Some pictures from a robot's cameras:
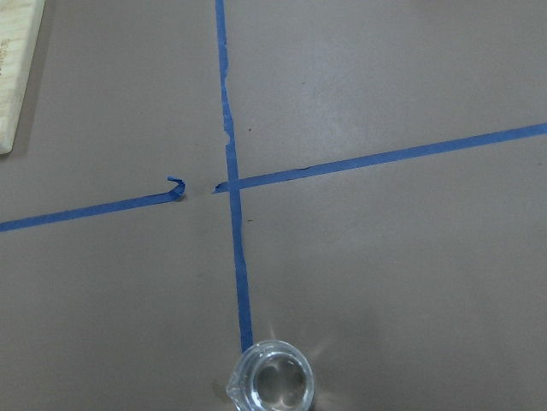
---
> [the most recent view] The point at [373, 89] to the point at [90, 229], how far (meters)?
~0.304 m
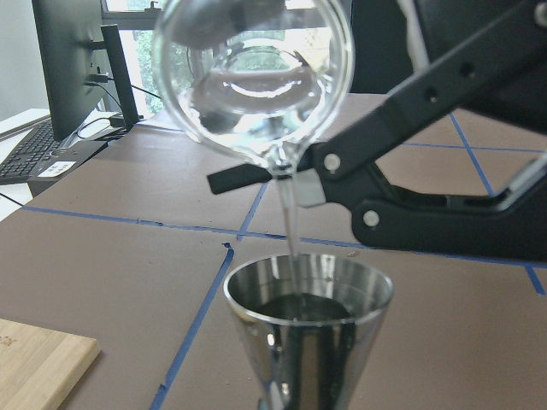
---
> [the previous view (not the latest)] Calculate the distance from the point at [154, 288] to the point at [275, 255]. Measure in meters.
~0.108 m
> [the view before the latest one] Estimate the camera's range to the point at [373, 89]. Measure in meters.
~0.391 m
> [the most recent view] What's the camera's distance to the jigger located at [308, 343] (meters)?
~0.130 m
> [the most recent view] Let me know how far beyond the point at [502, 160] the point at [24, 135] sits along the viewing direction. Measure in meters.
~0.439 m
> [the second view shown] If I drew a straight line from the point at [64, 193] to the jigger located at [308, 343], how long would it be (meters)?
~0.726 m
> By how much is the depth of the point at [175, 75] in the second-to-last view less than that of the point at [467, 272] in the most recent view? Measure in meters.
0.087 m
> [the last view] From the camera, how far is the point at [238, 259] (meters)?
~0.556 m
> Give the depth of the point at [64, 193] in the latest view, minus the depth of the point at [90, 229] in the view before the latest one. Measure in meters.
0.360 m
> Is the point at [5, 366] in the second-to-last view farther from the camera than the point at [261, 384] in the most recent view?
yes
